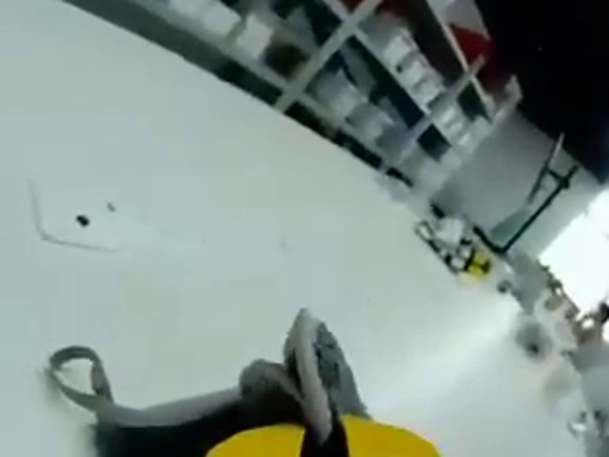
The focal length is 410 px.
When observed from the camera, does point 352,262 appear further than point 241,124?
No

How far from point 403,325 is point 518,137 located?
557.0 centimetres

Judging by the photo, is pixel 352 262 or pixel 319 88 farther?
pixel 319 88

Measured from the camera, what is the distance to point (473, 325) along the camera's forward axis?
765 mm

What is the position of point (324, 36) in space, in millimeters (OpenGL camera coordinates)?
(152, 1502, -2996)

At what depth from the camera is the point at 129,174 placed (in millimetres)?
326

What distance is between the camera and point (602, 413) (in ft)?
12.616

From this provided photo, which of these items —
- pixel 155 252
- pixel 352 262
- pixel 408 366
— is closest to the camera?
pixel 155 252

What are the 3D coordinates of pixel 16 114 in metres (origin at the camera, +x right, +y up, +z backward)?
(-0.231, 0.092, -0.265)

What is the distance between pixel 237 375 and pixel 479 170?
5680mm

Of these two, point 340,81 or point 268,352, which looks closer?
point 268,352

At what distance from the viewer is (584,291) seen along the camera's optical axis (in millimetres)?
4514

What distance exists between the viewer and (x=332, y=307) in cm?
40.2

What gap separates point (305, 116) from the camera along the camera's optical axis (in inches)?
132.19

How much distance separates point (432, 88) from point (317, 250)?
10.603 ft

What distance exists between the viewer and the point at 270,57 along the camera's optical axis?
289.4cm

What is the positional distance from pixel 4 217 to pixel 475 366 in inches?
24.07

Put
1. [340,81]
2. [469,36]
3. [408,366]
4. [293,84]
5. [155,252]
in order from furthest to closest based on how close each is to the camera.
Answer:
[469,36]
[340,81]
[293,84]
[408,366]
[155,252]

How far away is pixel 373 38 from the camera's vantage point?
2.702 meters

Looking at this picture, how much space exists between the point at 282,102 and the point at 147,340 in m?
2.401

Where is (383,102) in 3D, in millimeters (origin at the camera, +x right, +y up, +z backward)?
(788, 1268, -3988)

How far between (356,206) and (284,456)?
2.502 ft

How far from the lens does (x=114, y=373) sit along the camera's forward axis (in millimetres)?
178
